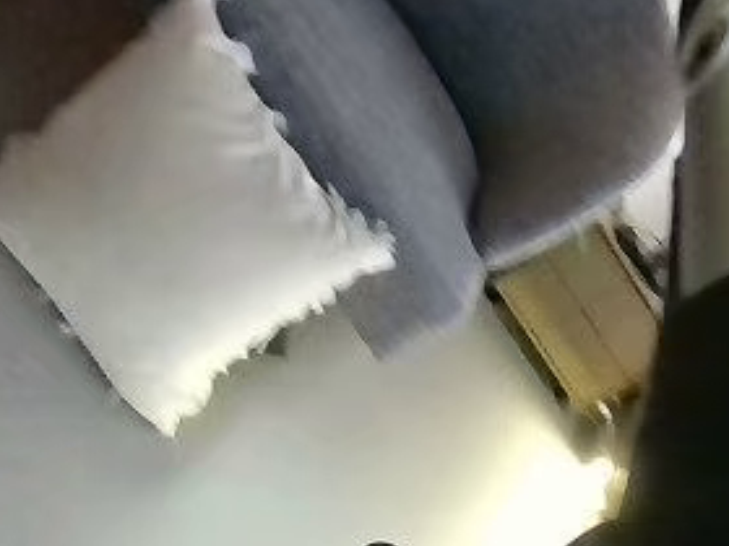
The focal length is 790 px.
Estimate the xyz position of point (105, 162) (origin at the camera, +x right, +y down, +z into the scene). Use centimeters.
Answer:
(-28.2, -11.7, 86.6)

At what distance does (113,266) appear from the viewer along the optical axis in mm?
876

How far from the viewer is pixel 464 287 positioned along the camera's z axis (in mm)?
1041

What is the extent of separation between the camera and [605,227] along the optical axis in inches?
85.03

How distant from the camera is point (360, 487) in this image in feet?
4.161

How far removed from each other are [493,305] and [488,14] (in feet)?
3.120

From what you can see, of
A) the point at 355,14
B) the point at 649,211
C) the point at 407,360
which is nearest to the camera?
the point at 355,14

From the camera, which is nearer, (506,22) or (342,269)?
(342,269)

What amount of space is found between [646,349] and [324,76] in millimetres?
1516

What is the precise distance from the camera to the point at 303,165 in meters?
0.934

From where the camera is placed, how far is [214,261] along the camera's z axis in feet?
2.859

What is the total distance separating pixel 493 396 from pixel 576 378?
19.10 inches

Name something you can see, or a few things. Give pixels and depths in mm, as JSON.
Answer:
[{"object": "cushion", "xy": [180, 230], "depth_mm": 864}]

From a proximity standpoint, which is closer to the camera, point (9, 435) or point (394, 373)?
point (9, 435)

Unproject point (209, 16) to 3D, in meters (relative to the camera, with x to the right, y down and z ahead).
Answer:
(-0.172, -0.275, 0.908)

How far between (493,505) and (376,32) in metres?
0.965

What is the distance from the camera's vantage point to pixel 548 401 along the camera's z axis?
220.9cm

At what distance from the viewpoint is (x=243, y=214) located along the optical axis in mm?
871
